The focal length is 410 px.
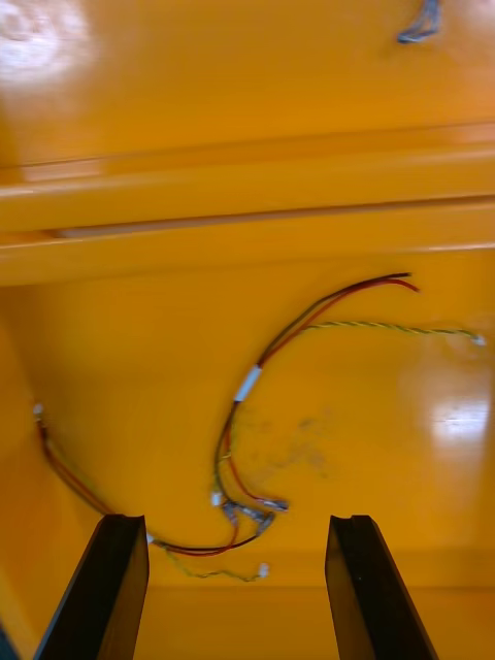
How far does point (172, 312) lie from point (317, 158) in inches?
4.56

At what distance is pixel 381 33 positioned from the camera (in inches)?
6.14

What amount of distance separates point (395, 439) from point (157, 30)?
0.236 m

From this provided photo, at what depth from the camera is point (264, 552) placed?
287 mm

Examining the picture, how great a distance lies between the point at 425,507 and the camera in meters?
0.261

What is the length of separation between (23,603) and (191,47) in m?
0.296

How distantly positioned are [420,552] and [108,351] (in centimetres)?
25.0

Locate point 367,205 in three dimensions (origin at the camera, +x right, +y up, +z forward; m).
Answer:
(0.040, 0.038, 0.125)

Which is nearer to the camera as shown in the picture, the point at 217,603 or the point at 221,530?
the point at 221,530

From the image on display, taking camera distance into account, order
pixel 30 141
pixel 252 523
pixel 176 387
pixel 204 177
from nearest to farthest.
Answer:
pixel 204 177
pixel 30 141
pixel 176 387
pixel 252 523

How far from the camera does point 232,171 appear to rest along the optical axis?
4.86 inches

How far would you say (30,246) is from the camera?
0.135 metres

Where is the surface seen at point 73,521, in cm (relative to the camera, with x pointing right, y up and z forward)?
(-11.6, -13.5, 28.4)

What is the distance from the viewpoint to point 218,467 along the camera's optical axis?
254mm

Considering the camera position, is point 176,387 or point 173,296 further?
point 176,387

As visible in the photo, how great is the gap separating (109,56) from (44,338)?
142 mm

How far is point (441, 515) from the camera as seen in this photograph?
0.865 feet

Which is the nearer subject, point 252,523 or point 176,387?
point 176,387

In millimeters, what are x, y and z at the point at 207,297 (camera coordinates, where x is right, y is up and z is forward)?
(-16, 16, 208)

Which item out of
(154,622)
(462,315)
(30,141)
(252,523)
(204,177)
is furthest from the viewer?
(154,622)

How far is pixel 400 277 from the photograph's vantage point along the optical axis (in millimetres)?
198

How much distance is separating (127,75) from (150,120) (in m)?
0.018

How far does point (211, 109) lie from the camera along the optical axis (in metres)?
0.170
